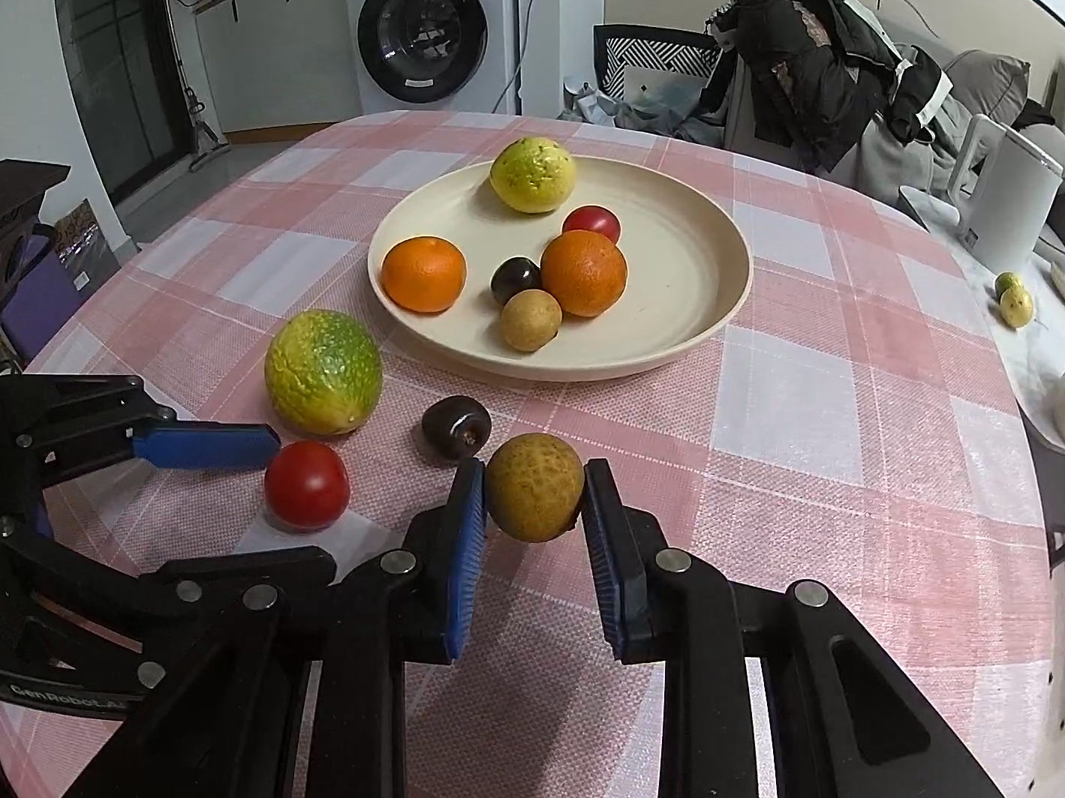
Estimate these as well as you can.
the tan round fruit width (real) (millimetres)	24
camera proximity the tomato vs the washing machine	tomato
